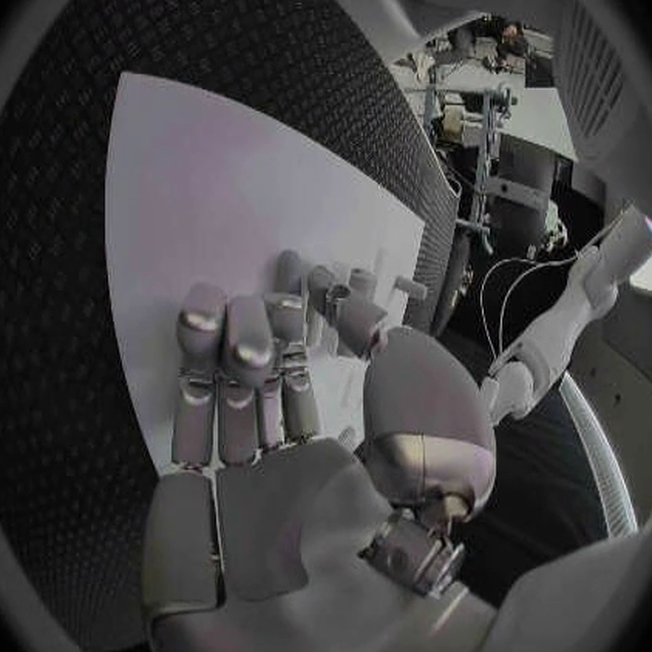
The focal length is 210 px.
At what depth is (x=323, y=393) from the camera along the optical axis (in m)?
0.225

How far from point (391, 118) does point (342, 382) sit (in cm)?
25.0

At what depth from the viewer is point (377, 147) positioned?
16.7 cm

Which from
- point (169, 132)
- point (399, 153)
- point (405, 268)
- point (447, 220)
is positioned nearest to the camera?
point (169, 132)

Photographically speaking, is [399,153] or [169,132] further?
[399,153]

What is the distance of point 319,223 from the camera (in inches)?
5.58

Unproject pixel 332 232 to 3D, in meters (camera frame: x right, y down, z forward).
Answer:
(0.006, -0.059, 0.156)

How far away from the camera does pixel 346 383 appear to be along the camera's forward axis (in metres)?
0.263

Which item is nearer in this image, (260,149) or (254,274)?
(260,149)

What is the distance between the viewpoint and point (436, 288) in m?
0.569

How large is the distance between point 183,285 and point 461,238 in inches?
58.34

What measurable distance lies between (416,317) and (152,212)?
0.492 metres

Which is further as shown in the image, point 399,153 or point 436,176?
point 436,176

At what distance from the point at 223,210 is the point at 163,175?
0.034m

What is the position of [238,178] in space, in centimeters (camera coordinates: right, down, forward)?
(-4.5, -6.1, 9.0)

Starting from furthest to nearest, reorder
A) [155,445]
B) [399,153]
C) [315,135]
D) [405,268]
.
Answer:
1. [405,268]
2. [399,153]
3. [315,135]
4. [155,445]

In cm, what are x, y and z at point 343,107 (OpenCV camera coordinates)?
(1.4, -13.3, 12.3)

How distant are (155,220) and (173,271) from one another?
0.071 feet

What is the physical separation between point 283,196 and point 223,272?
5.1 centimetres

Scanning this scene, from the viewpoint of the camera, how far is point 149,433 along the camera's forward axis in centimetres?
8.8

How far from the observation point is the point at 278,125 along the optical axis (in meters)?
0.095

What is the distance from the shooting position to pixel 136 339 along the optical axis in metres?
0.074

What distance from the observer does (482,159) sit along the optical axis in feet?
2.452
